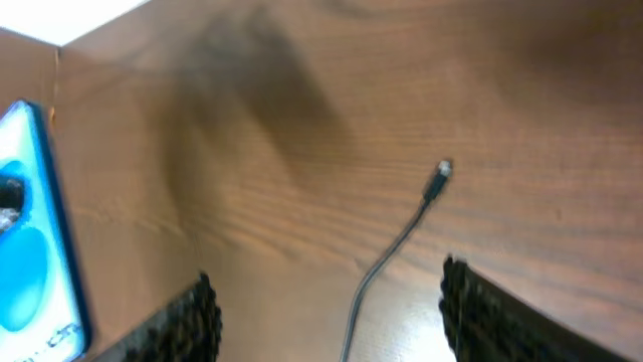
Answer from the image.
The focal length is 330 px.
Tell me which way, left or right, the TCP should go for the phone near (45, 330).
With the gripper as reference, the phone near (45, 330) sits to the left.
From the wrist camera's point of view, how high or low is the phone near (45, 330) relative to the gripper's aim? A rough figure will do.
In the end effector's frame, the phone near (45, 330)'s up/down displacement from the approach line is 6 cm down.
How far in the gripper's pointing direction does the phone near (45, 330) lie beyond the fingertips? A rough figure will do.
The forward offset of the phone near (45, 330) from the gripper's fingertips along the approach axis is 4 cm.
